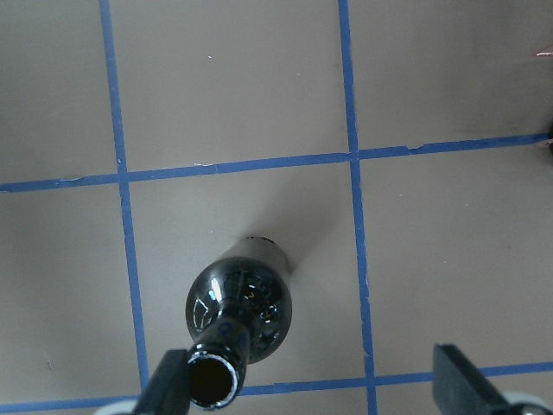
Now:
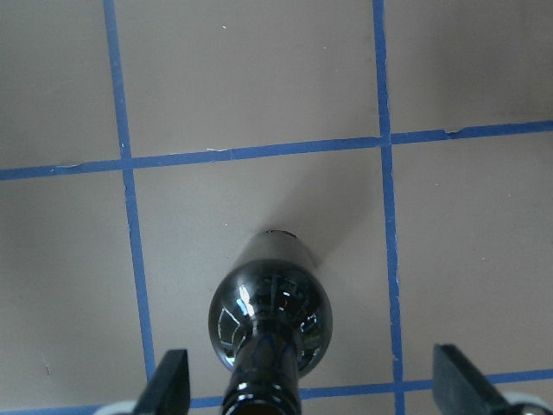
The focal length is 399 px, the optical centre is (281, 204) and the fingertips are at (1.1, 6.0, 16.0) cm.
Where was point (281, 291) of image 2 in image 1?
[247, 284]
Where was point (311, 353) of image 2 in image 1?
[271, 336]
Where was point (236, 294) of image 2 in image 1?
[207, 285]
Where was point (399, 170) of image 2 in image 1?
[367, 182]
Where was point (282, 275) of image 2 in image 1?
[250, 270]
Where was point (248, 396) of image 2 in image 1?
[203, 352]
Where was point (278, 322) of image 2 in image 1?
[241, 308]
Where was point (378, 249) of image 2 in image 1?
[349, 254]
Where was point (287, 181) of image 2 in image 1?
[266, 193]
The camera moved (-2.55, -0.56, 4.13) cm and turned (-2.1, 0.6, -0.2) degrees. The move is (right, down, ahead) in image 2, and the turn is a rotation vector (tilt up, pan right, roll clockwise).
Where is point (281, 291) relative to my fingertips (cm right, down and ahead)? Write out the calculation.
In image 1: (247, 284)
Lens distortion: small
With the camera's turn undone = (247, 284) rotated by (2.1, -0.6, 0.2) degrees = (243, 269)
Shift in x = 243 − 281 = -38 px
Pixels from centre = 243 − 281 = -38 px
Depth = (focal length × move right − pixels from centre × move ahead) ÷ shift = (399 × (-2.55) − (-38) × 4.13) ÷ (-38) = (-1017.45 − (-156.94)) ÷ (-38) = -860.51 ÷ (-38) = 22.6 cm
Right of the camera = (x − centre x) × depth ÷ focal length = (281 − 281) × 22.6 ÷ 399 = 0.0 cm
Down from the camera = (y − centre y) × depth ÷ focal length = (291 − 204) × 22.6 ÷ 399 = 4.9 cm
Offset = (right, down, depth) − fingertips = (0.0, 4.9, 22.6) − (1.1, 6.0, 16.0) = (-1.1, -1.1, 6.6) cm
If I closed now, would that point be between the fingertips? no
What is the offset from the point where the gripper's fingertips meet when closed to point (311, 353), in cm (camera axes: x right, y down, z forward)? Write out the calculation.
In image 1: (271, 336)
Lens distortion: small
With the camera's turn undone = (271, 336) rotated by (2.1, -0.6, 0.2) degrees = (267, 320)
Shift in x = 267 − 311 = -44 px
Pixels from centre = 267 − 281 = -14 px
Depth = (focal length × move right − pixels from centre × move ahead) ÷ shift = (399 × (-2.55) − (-14) × 4.13) ÷ (-44) = (-1017.45 − (-57.82)) ÷ (-44) = -959.63 ÷ (-44) = 21.8 cm
Right of the camera = (x − centre x) × depth ÷ focal length = (311 − 281) × 21.8 ÷ 399 = 1.6 cm
Down from the camera = (y − centre y) × depth ÷ focal length = (353 − 204) × 21.8 ÷ 399 = 8.1 cm
Offset = (right, down, depth) − fingertips = (1.6, 8.1, 21.8) − (1.1, 6.0, 16.0) = (0.5, 2.1, 5.8) cm
If I closed now, would that point be between the fingertips? no
